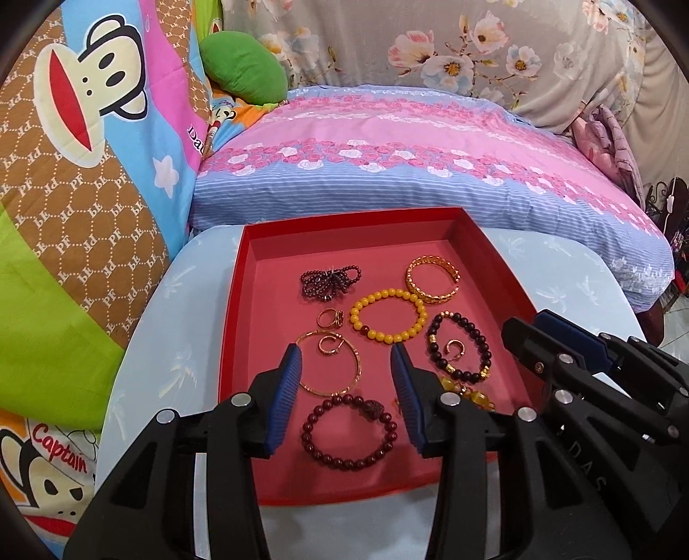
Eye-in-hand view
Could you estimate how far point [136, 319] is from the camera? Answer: 23.0 centimeters.
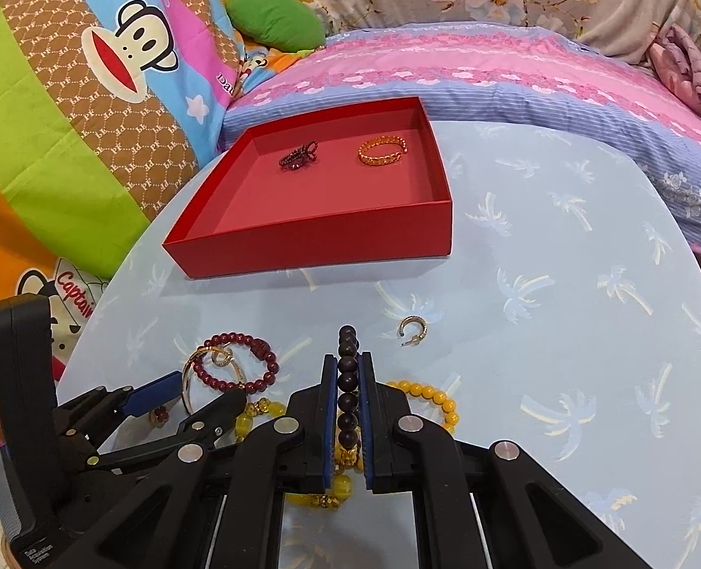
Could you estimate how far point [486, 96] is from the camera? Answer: 36.1 centimeters.
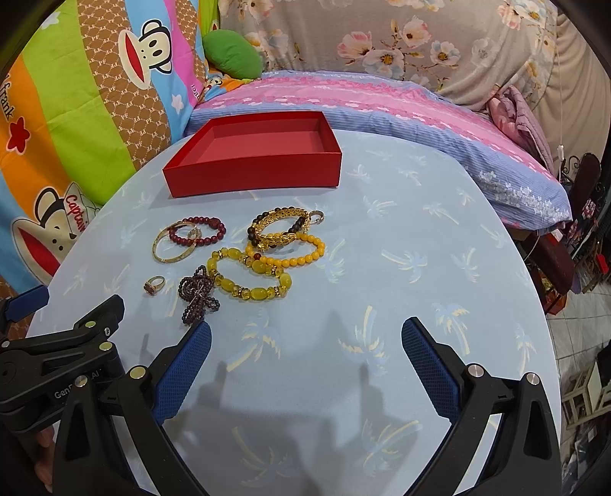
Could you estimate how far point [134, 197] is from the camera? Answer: 30.9 centimeters.
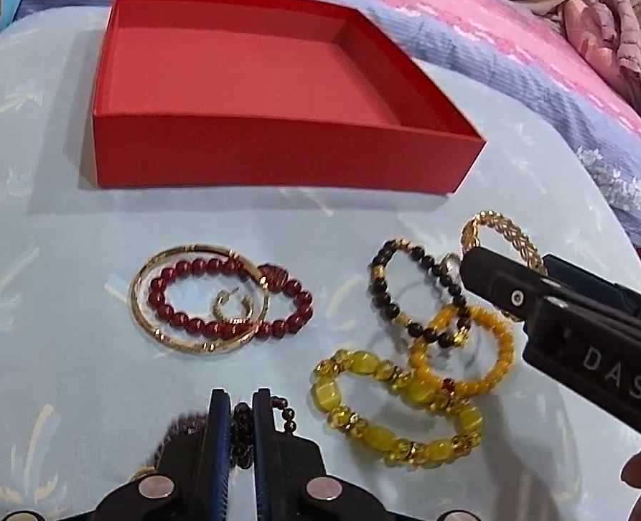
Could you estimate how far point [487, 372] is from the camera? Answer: 22.5 centimeters.
